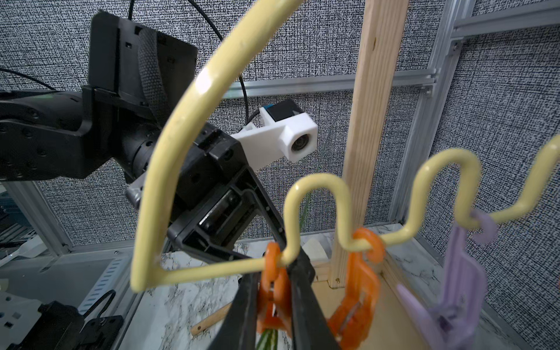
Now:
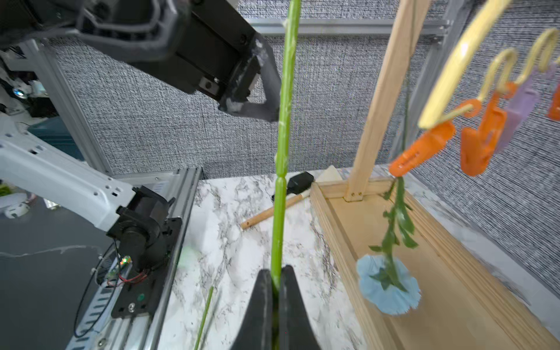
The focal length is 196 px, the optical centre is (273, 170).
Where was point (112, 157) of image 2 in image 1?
[71, 228]
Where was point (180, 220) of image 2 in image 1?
[121, 319]
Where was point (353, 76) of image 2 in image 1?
[333, 131]
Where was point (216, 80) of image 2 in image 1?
moved
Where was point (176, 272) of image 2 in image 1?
out of view
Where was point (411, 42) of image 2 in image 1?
[379, 110]
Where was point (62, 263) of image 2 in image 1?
out of view
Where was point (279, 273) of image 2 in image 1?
moved
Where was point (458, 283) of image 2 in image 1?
out of view
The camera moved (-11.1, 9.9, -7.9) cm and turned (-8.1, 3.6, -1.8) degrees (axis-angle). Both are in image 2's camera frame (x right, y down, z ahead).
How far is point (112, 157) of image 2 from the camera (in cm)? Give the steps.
In image 1: (71, 228)
Lens distortion: small
Corrected for the turn = (71, 228) rotated by (8.1, -3.6, 1.8) degrees = (49, 195)
Shift in x = 49 - 112 = -63 px
Pixels from centre = 49 - 273 = -224 px
Depth = (focal length × move right - pixels from centre × move ahead) / shift = (196 × (-11.1) - (-224) × (-7.9)) / (-63) = (-2175.6 - 1769.6) / (-63) = -3945.2 / (-63) = 62.6 cm
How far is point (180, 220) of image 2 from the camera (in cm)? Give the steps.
In image 1: (121, 319)
Lens distortion: small, but non-square pixels can throw off triangulation
Depth by eye ≈ 49.2 cm
